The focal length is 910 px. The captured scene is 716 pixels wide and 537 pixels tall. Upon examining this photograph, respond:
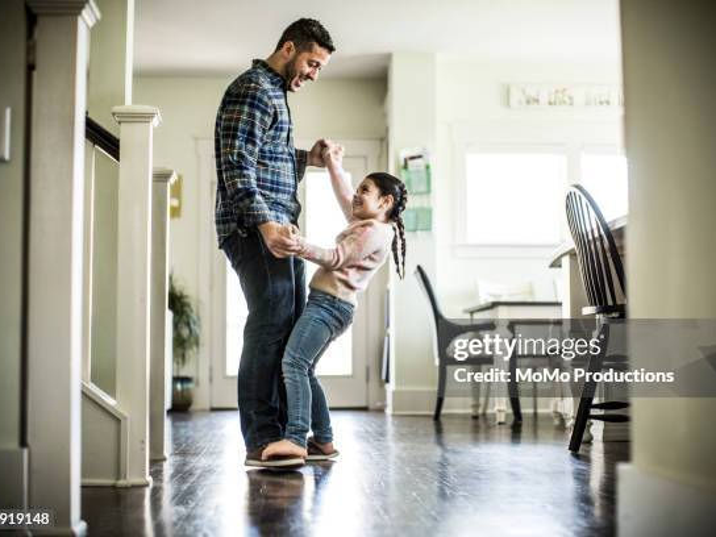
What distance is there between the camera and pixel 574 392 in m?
3.81

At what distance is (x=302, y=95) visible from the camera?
6.70m

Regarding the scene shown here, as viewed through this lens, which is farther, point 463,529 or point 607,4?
point 607,4

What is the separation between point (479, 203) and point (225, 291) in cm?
193

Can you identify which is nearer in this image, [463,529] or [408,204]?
[463,529]

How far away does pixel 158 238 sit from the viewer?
2.95m

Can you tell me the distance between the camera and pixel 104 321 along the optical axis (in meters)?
2.96

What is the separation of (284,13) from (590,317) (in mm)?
2763

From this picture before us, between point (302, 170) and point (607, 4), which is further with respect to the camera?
point (607, 4)

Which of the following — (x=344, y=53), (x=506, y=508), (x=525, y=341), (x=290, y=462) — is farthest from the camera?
(x=344, y=53)

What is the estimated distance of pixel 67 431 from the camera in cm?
156

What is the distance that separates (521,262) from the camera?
633 cm

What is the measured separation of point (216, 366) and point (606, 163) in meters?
3.15

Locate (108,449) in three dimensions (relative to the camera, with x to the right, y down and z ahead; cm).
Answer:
(-63, 46, 230)

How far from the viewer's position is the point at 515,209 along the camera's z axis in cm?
642

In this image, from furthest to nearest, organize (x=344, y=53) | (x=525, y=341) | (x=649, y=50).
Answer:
(x=344, y=53), (x=525, y=341), (x=649, y=50)

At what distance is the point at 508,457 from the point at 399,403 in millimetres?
2934

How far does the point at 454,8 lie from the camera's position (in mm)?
5300

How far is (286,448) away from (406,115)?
12.8 feet

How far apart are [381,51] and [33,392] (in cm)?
488

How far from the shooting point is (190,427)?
4648 mm

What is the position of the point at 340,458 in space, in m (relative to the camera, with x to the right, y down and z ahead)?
(-0.06, 0.62, 2.96)

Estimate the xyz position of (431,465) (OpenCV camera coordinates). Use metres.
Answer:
(0.22, 0.61, 2.79)
